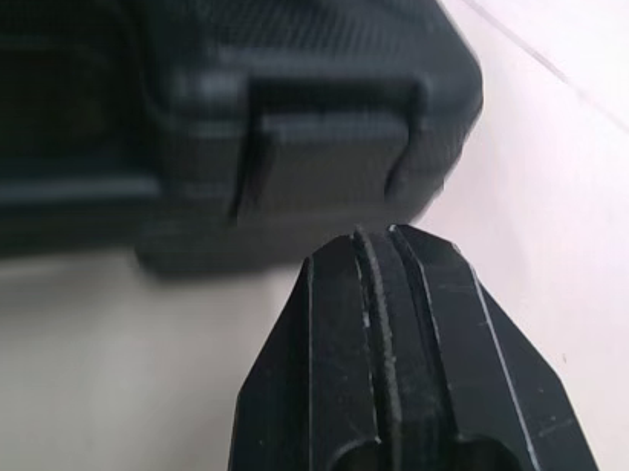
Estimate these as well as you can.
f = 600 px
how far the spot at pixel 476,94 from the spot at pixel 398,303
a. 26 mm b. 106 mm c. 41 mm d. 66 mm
d
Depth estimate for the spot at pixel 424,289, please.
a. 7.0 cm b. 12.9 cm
a
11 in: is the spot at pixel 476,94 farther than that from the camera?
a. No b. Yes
a
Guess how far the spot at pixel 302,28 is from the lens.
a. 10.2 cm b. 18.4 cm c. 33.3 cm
a
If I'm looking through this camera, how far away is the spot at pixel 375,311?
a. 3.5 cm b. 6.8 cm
b
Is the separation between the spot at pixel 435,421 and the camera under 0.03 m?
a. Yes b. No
b
